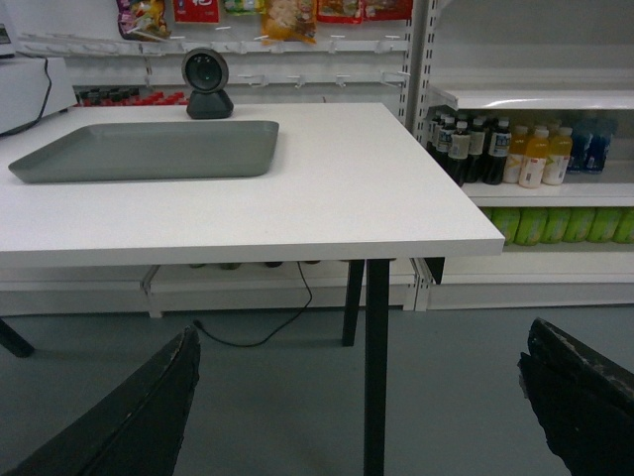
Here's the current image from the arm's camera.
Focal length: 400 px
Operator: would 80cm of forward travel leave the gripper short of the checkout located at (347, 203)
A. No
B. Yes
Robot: A
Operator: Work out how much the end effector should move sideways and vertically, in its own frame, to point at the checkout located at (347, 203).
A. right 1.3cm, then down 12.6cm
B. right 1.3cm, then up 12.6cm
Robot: A
